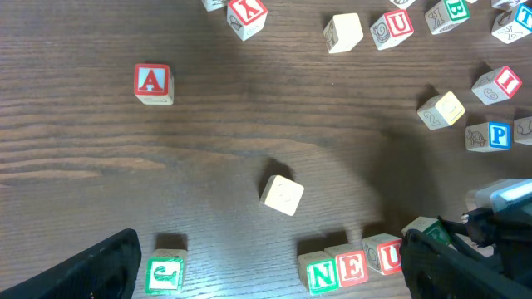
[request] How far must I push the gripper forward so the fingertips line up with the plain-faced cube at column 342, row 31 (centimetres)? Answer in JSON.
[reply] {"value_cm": 24.3}
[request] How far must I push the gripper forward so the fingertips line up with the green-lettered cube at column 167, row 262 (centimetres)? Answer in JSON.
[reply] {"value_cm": 9.3}
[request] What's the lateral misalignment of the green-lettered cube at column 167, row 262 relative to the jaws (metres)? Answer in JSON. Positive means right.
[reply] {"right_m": -0.085}
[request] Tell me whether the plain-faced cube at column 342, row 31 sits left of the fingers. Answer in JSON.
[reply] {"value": false}
